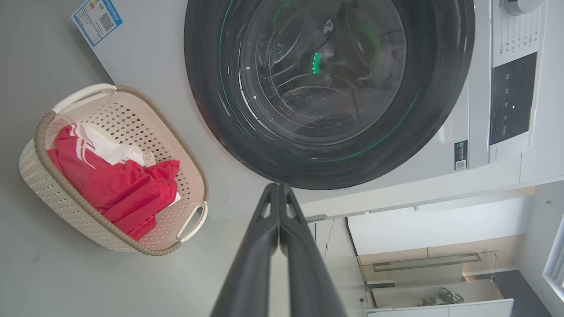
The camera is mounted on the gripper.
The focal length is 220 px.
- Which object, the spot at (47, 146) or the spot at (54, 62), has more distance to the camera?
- the spot at (54, 62)
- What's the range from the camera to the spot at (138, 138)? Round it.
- 44cm
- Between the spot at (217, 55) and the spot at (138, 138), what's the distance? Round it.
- 24cm
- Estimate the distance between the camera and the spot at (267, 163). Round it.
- 44cm
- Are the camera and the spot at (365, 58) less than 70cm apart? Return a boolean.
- true
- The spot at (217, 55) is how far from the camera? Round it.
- 37cm
